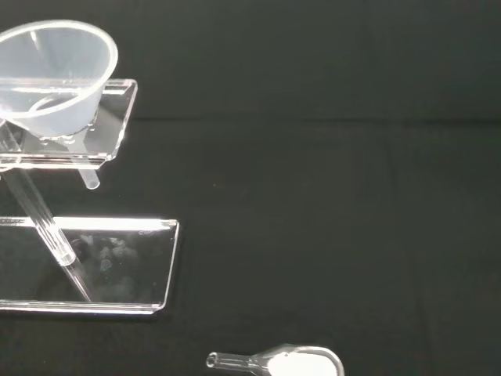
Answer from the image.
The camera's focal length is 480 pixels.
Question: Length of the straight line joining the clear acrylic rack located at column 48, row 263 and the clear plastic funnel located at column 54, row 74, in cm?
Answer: 21.4

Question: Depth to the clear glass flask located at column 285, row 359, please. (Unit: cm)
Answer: 38.0

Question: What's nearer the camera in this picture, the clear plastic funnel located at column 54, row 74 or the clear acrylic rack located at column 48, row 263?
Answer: clear plastic funnel

